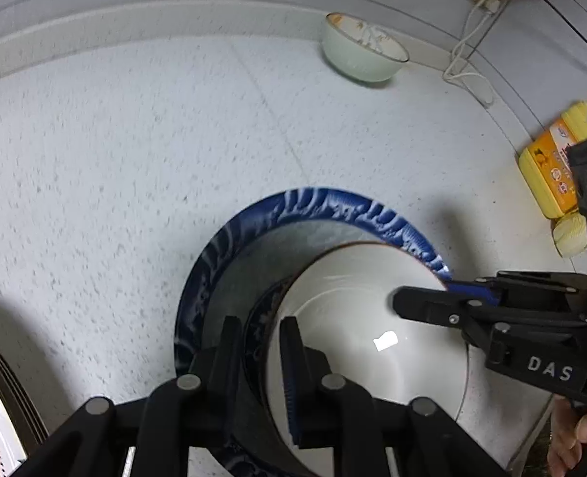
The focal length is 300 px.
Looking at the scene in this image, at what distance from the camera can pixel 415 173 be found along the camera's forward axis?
11.47 inches

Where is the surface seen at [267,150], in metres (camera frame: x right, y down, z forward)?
(-0.019, -0.070, 0.233)

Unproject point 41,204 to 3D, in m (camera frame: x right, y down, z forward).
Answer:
(-0.168, -0.024, 0.151)

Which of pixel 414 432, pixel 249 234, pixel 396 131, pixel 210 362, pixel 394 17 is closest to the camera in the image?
pixel 414 432

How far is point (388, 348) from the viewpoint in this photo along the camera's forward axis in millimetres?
163

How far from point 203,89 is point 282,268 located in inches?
7.25

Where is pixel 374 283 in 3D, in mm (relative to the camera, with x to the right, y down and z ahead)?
(44, 24, 158)

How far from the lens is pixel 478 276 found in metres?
0.26

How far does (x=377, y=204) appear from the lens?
175 millimetres

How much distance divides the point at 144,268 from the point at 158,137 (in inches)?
4.15

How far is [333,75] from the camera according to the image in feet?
1.07

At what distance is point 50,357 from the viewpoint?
0.386ft

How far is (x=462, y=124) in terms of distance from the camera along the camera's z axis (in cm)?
41.0

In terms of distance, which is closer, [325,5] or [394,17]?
[325,5]

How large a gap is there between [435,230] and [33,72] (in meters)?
0.44

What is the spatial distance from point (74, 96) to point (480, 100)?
710 mm

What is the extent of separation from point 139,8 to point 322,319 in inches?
13.63

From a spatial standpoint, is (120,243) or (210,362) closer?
(210,362)

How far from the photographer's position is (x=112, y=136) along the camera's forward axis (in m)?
0.19

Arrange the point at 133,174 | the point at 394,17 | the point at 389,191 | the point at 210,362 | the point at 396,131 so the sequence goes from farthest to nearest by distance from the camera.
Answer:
the point at 394,17 > the point at 396,131 > the point at 389,191 > the point at 133,174 > the point at 210,362

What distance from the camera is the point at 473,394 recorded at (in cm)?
20.3

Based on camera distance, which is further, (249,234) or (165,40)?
(165,40)

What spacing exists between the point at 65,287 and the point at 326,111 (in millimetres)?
269
